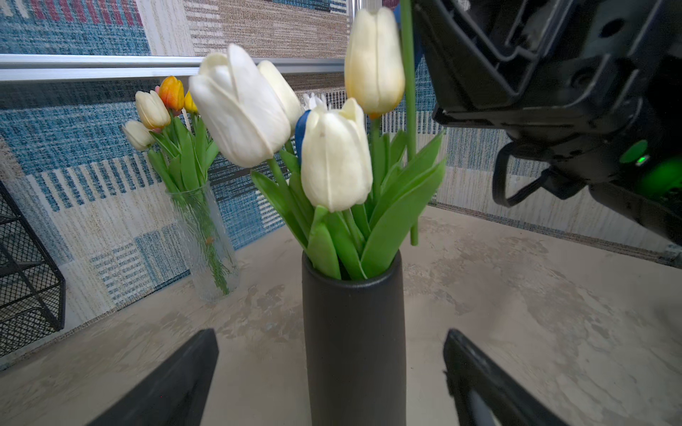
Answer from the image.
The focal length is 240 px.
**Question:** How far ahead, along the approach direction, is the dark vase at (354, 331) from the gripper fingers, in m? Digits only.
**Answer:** 0.042

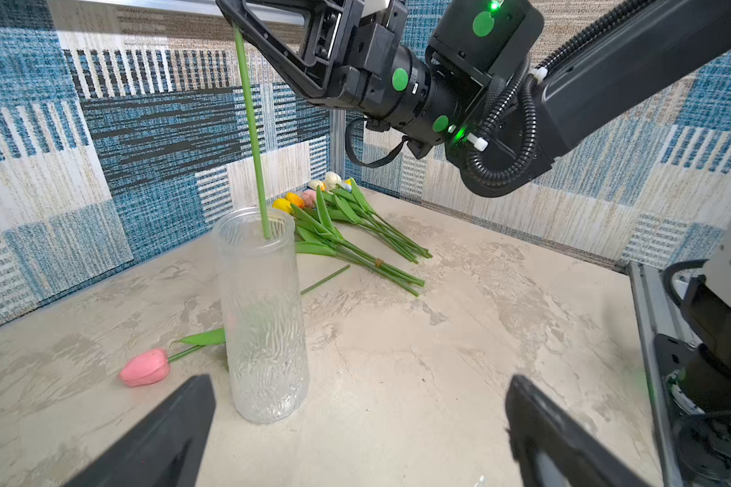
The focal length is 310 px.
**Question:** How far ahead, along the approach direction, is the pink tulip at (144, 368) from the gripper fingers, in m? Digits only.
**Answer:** 0.176

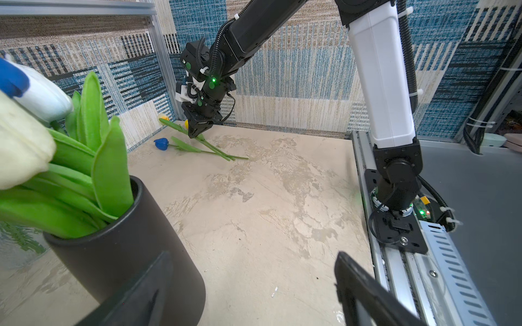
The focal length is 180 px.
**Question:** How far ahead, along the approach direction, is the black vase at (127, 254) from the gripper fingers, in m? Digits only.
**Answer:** 0.039

